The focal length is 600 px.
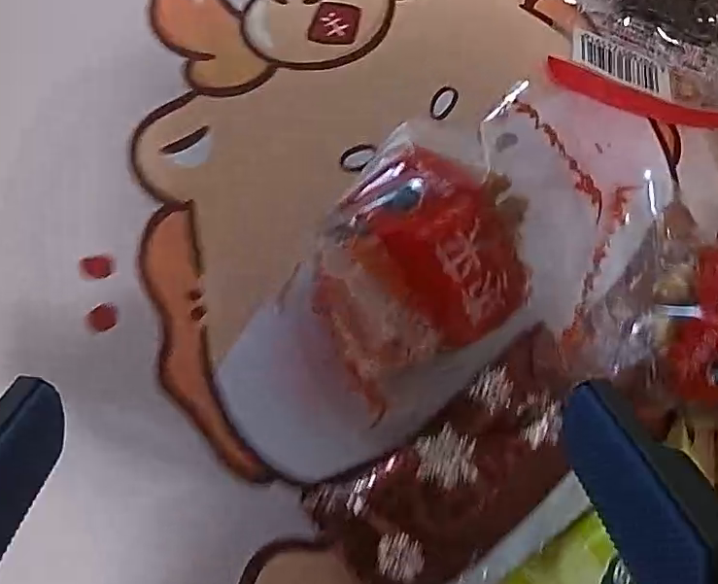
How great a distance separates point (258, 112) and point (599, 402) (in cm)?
12.5

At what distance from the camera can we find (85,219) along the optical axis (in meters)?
0.161

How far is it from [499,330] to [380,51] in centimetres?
9.5

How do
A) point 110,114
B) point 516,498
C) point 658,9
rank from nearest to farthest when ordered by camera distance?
point 516,498
point 110,114
point 658,9

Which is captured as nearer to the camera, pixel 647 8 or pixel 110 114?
pixel 110 114

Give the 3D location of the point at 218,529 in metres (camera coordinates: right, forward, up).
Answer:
(-0.037, 0.153, -0.066)

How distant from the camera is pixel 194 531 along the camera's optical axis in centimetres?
15.2

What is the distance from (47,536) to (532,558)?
5.29 inches

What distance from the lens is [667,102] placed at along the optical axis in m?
0.186

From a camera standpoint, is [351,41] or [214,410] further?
[351,41]

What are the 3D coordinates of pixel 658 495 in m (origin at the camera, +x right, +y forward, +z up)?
(0.045, 0.078, -0.031)

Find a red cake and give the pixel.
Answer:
(427, 275)

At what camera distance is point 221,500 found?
154 mm

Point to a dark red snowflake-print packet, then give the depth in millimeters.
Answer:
(457,489), 144 millimeters

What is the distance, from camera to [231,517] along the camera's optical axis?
0.505ft

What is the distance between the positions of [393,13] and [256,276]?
9.8cm

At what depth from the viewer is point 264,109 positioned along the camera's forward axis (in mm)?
172

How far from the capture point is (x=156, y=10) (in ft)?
0.568

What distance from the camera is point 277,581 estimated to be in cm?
15.2
